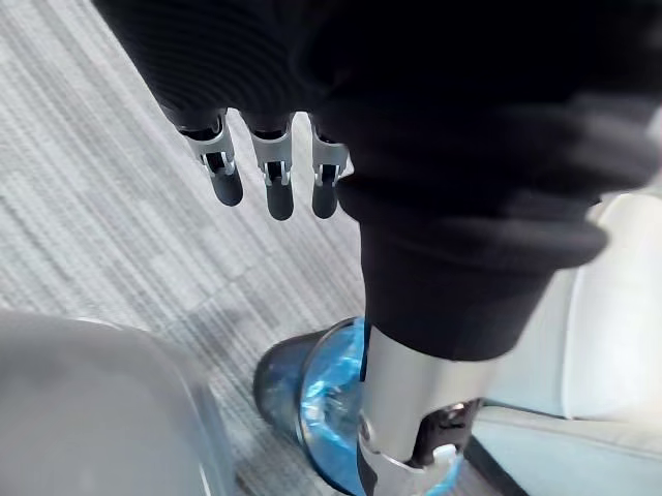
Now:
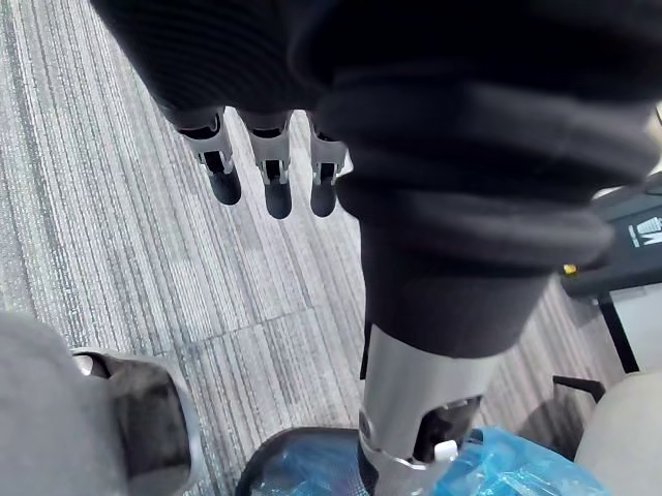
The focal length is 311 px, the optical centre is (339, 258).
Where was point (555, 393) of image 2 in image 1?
hidden
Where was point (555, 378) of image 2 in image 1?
hidden
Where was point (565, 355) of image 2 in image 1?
hidden
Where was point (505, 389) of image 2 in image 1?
hidden
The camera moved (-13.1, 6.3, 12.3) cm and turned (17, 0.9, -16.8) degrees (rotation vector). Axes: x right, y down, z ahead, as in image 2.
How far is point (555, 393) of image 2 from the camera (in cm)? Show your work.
Same point in image 1: hidden, so can't triangulate
Depth ≈ 78.6 cm
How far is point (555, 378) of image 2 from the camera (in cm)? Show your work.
Same point in image 1: hidden, so can't triangulate
Depth ≈ 79.8 cm
